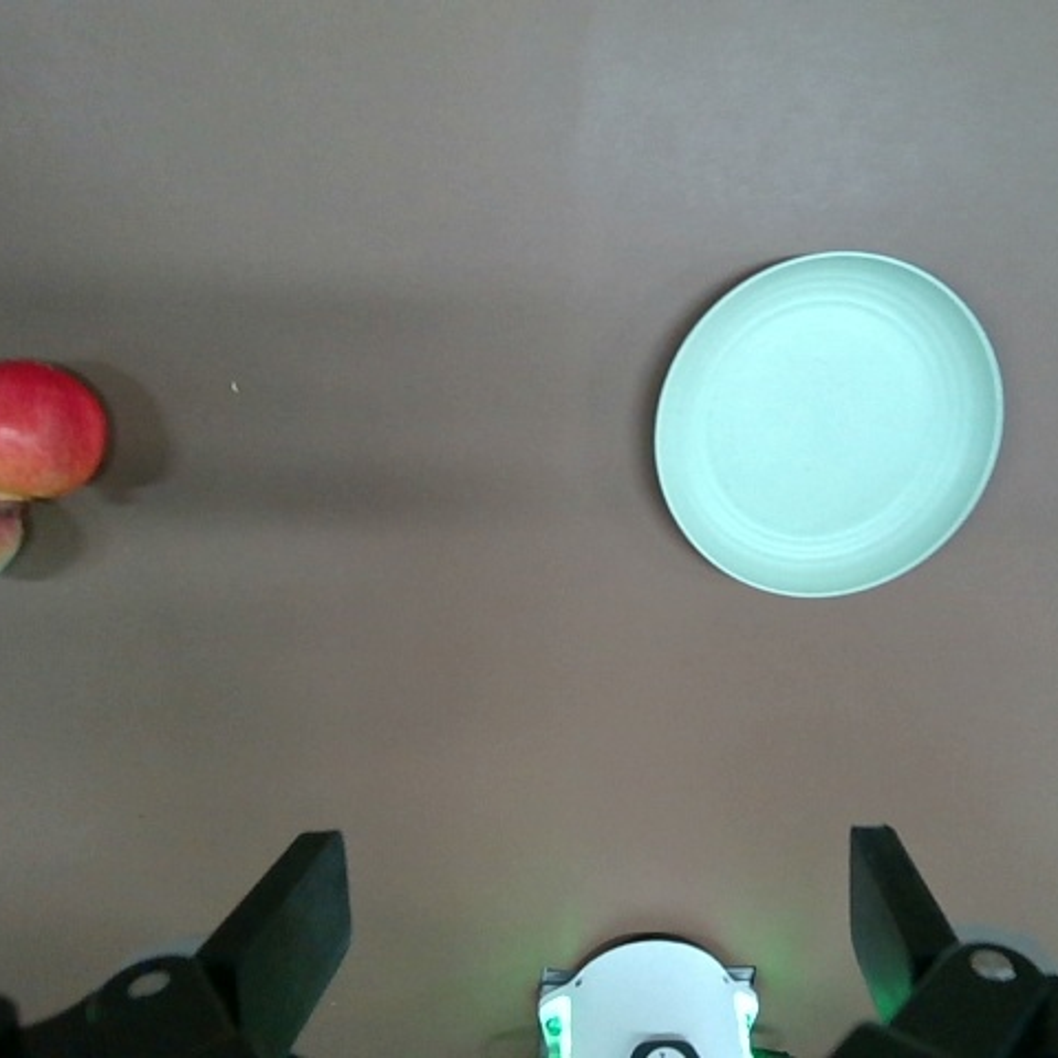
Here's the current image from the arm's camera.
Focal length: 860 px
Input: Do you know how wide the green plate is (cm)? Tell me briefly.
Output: The green plate: about 22.8 cm.
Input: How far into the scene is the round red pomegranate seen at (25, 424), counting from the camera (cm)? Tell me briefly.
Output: Looks like 46.3 cm.
